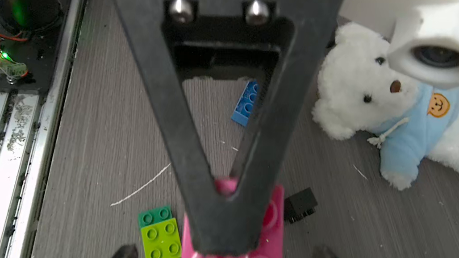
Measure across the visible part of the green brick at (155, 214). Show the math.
Actual size ≈ 3.2 cm
Opposite edges: (138, 221), (170, 210)
Size in pixels = √((170 − 138)² + (221 − 210)²) = 34 px
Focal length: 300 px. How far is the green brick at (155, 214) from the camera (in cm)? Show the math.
Depth = focal length × actual size ÷ size in pixels = 300 × 3.2 ÷ 34 = 28.2 cm
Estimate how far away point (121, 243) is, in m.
0.29
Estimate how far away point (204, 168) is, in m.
0.09
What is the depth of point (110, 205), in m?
0.31
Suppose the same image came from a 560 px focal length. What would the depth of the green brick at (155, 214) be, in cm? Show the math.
Depth = focal length × actual size ÷ size in pixels = 560 × 3.2 ÷ 34 = 52.7 cm
